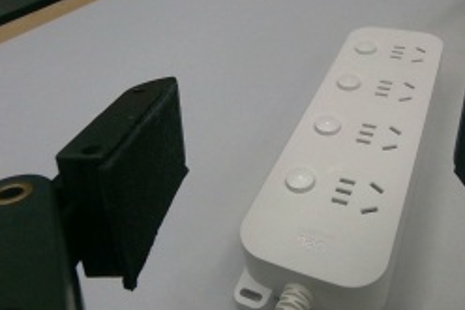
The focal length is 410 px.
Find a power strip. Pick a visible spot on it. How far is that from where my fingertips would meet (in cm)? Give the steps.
Where the fingertips would meet: at (310, 104), depth ≈ 10.8 cm
Power strip: at (336, 170), depth ≈ 20.7 cm
Forward = object depth - fingertip depth = 20.7 - 10.8 = 9.9 cm
Right of the fingertips ≈ 1.8 cm
Down from the fingertips ≈ 2.9 cm
Straight-line distance = √(forward² + right² + down²) = √(9.9² + 1.8² + 2.9²) = 10.5 cm
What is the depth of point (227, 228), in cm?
22.3
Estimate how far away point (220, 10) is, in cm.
43.4
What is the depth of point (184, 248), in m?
0.216
